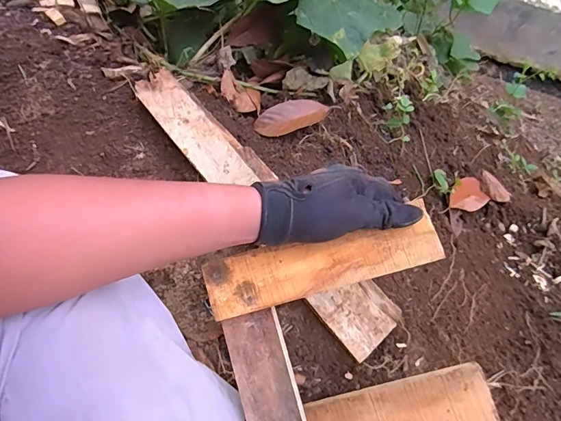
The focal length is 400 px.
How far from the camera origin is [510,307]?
0.692m

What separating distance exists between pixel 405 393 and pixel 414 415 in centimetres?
2.2

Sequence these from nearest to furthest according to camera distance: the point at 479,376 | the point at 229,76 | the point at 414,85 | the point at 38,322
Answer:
the point at 38,322 → the point at 479,376 → the point at 229,76 → the point at 414,85

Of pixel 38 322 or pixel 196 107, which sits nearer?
pixel 38 322

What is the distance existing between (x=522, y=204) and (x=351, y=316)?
0.587 meters

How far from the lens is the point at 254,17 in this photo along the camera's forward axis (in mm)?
717

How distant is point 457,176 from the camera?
2.771 feet

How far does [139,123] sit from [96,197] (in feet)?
1.247

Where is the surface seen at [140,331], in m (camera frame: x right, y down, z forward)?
(-0.133, 0.115, 0.380)

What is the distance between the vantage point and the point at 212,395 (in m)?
0.427

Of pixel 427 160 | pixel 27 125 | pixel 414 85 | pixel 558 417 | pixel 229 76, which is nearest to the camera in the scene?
pixel 558 417

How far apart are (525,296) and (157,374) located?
669 millimetres

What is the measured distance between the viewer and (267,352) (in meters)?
0.428

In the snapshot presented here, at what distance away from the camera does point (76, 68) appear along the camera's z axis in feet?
2.356

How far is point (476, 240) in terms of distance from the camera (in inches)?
31.94

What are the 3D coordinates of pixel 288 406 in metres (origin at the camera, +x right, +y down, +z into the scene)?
(0.008, 0.205, 0.418)

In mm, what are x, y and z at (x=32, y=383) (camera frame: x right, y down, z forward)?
(-197, 138, 319)

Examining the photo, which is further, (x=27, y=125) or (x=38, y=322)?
(x=27, y=125)

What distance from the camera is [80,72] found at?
0.713m

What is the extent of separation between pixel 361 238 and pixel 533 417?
34.3cm

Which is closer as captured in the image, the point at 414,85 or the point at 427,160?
the point at 427,160

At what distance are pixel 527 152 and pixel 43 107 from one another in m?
1.233

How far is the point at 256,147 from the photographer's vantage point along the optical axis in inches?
26.32
